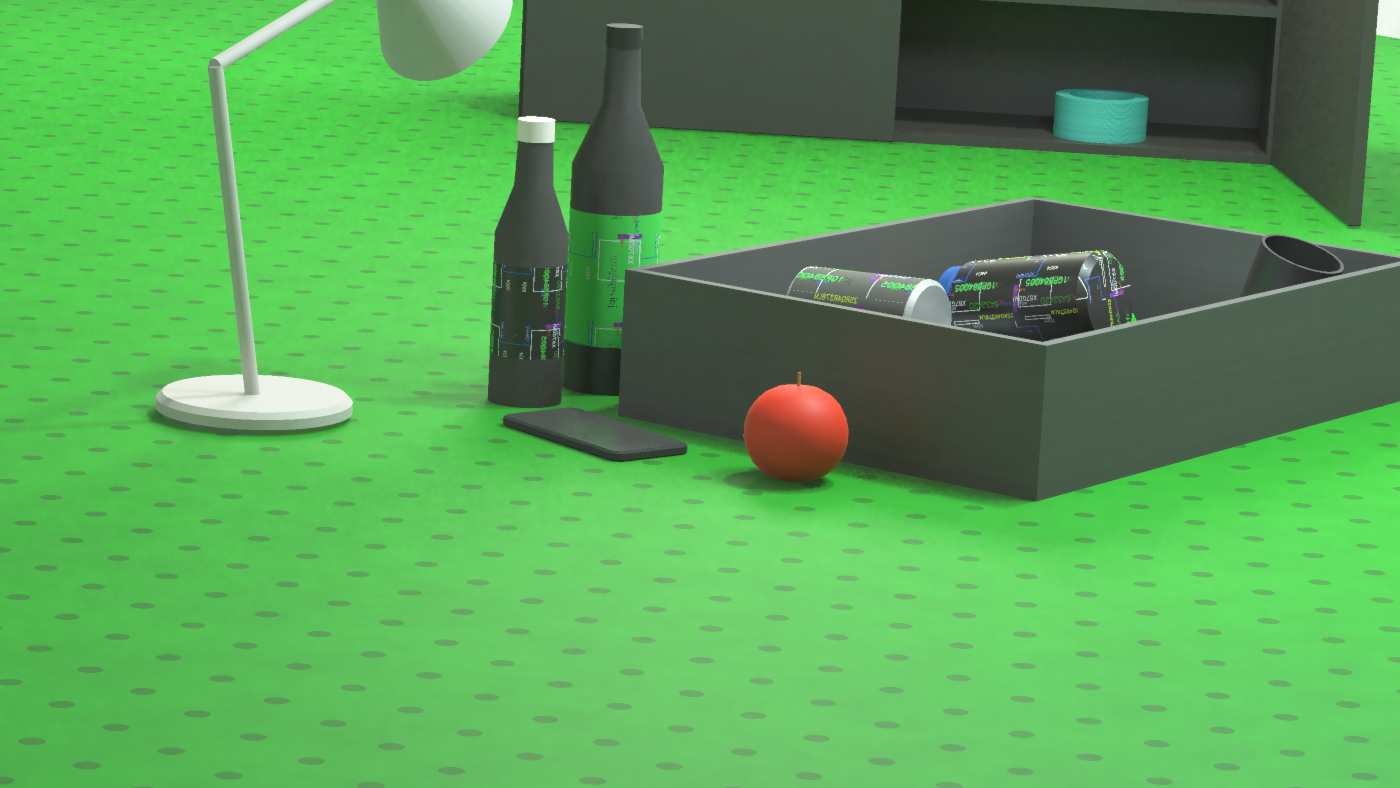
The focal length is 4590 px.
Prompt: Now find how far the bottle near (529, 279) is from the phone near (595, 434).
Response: roughly 0.17 m

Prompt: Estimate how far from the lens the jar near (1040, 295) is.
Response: roughly 3.64 m

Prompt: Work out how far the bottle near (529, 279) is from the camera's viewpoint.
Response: roughly 3.68 m

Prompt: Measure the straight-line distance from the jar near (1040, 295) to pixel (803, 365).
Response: roughly 0.21 m

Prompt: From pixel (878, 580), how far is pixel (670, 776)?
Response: roughly 0.53 m

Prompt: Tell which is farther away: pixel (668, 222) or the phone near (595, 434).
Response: pixel (668, 222)

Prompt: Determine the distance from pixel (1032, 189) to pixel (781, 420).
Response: roughly 1.57 m

